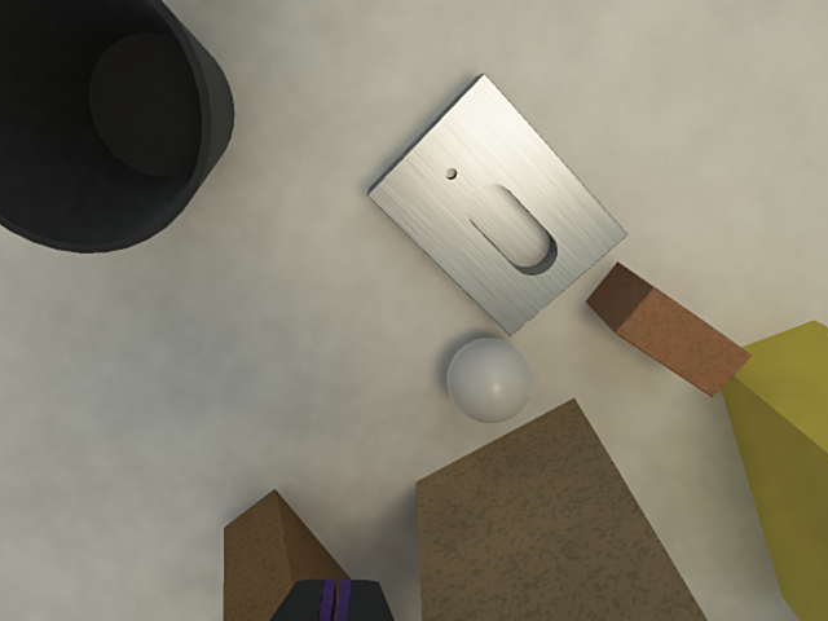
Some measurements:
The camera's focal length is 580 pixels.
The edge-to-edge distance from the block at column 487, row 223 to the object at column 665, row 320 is 0.016 m.
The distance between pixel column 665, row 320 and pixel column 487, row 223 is 0.085 m.
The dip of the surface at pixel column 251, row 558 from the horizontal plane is 90°.
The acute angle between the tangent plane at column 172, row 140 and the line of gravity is 90°.
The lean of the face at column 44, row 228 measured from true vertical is 11°.
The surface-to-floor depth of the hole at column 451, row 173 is 0.008 m.
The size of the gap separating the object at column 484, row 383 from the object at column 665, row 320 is 0.037 m.
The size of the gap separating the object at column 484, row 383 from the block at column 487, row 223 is 0.005 m.
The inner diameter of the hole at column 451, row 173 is 0.005 m.
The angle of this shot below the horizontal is 70°.
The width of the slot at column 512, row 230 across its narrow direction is 0.020 m.
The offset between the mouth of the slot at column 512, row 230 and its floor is 0.014 m.
